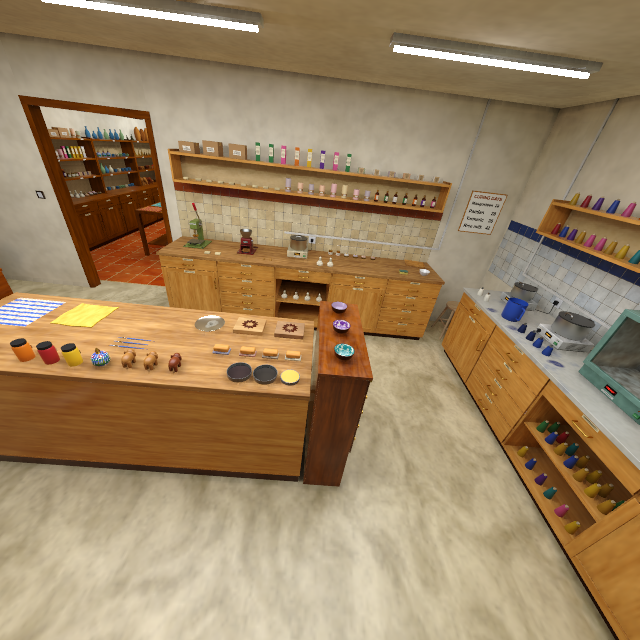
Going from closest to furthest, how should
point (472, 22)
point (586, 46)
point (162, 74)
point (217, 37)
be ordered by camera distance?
point (472, 22) → point (586, 46) → point (217, 37) → point (162, 74)

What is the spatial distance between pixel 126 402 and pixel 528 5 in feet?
8.727

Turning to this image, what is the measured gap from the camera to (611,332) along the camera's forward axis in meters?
1.684

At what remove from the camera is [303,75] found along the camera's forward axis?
2.647 metres

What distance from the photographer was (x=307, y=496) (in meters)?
1.855

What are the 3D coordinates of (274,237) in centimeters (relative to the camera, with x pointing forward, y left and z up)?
(347.6, 57.9, 105.1)

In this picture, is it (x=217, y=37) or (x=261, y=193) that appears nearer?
(x=217, y=37)

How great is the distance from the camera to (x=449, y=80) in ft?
7.534

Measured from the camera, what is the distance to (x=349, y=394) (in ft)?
4.723

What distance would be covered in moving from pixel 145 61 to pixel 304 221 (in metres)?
2.081

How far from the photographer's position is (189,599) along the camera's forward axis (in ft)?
4.550

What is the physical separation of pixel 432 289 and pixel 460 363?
2.872 feet

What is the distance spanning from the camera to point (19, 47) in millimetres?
2569

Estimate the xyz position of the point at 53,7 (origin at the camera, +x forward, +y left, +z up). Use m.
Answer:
(1.796, 1.753, 2.056)

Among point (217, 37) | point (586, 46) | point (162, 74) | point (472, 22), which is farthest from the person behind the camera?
point (162, 74)

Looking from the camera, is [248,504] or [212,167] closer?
[248,504]

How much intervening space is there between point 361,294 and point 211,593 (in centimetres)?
269.1

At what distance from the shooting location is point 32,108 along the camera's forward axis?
2839mm

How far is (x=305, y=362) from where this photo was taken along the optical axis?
1.683m

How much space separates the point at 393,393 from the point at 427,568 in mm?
1363

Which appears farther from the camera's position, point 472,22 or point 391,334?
point 391,334

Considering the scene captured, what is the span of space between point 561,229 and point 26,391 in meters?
4.236

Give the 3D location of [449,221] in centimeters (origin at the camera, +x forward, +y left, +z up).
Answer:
(334.6, -158.7, 120.7)
